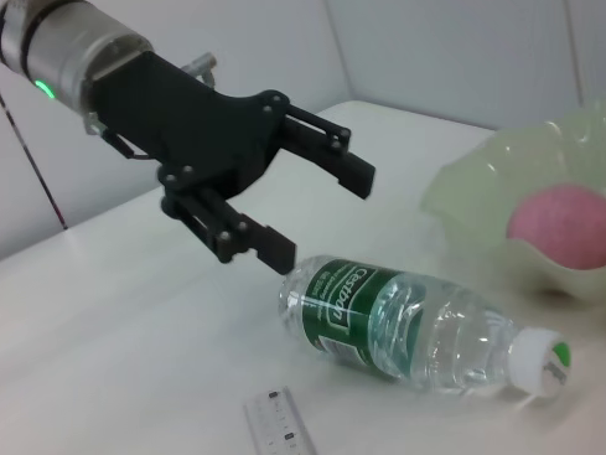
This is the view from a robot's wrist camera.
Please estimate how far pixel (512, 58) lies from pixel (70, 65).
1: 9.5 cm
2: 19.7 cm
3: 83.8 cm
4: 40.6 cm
4
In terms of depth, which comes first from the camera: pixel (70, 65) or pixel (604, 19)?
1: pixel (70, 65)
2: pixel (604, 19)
1
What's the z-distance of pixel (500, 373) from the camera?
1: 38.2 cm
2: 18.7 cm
1
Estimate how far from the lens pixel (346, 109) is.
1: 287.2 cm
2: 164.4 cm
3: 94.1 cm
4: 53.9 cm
3
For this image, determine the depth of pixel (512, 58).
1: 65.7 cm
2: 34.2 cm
1
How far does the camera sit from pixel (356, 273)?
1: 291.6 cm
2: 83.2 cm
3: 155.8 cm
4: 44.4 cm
4
